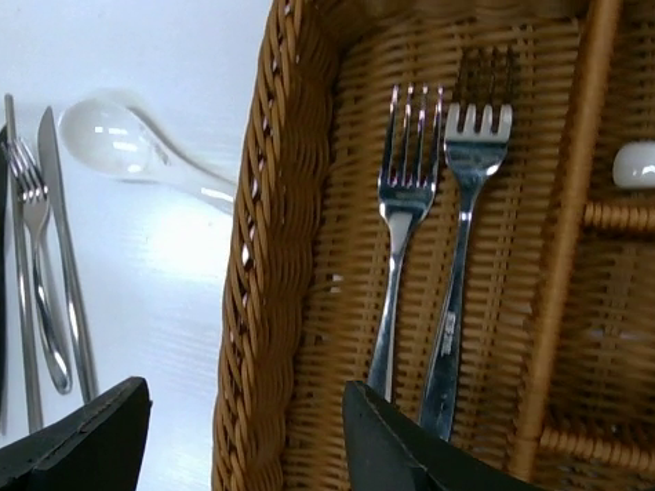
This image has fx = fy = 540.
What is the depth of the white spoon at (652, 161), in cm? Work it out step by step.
Real size ≈ 1.8 cm
Opposite edges: (652, 142), (652, 188)
Size in pixels = 188 - 142 = 46 px
Depth = focal length × real size / size in pixels = 540 × 1.8 / 46 = 21.1 cm
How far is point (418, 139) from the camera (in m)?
0.253
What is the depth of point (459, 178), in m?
0.239
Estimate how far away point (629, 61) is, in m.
0.225
